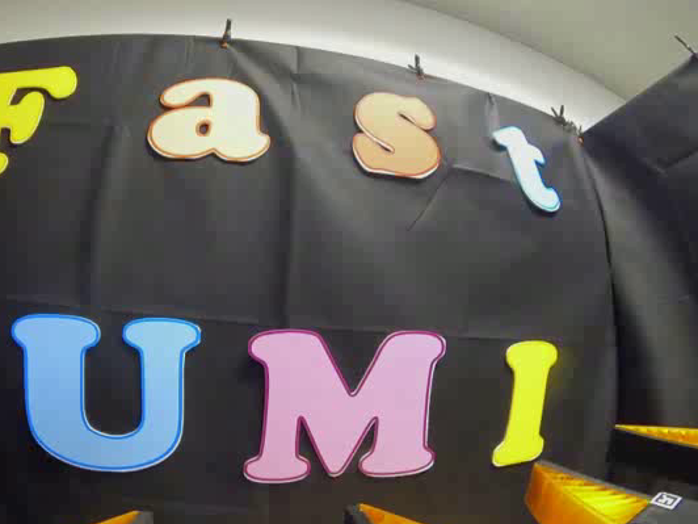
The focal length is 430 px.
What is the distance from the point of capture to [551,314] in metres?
0.870

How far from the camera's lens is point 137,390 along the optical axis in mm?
597

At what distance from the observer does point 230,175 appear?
72.7cm

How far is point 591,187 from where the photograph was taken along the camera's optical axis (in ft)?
3.314

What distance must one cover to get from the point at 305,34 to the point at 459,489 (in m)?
1.404

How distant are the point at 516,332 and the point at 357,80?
27.62 inches

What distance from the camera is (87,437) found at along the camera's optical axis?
1.802ft

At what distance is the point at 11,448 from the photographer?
1.639 feet

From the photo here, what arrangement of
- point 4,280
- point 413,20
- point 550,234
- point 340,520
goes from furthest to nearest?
point 413,20
point 550,234
point 340,520
point 4,280

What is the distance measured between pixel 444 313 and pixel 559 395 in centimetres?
38.9

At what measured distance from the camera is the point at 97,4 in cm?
96.0

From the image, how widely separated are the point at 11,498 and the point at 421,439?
81.9cm

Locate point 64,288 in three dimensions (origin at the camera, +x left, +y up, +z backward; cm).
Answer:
(47.6, -4.1, -59.0)

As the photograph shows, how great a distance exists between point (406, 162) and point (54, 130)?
716mm

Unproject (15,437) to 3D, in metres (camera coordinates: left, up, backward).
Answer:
(0.582, -0.353, -0.507)

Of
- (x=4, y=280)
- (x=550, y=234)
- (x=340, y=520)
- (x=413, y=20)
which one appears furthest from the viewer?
(x=413, y=20)

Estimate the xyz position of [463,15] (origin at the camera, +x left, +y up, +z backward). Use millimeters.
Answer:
(-555, 1166, -1432)

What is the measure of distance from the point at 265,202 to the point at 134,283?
0.924 ft

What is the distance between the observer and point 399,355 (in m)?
0.741

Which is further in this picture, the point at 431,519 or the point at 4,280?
the point at 431,519

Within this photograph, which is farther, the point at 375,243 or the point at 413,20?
the point at 413,20

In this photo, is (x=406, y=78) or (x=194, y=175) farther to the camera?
(x=406, y=78)

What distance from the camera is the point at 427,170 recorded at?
87.3 centimetres
